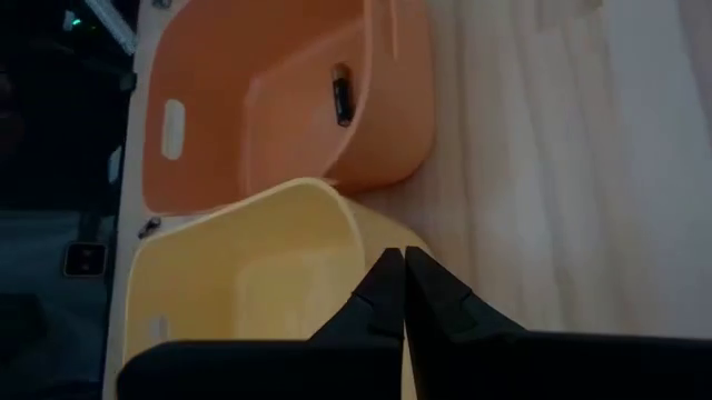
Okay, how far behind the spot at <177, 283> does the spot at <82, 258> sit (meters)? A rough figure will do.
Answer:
~0.24 meters
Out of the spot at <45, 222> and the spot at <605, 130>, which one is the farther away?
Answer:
the spot at <45, 222>
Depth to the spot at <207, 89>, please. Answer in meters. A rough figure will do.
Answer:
~0.29 meters
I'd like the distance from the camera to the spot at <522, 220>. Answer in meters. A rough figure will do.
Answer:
~0.17 meters
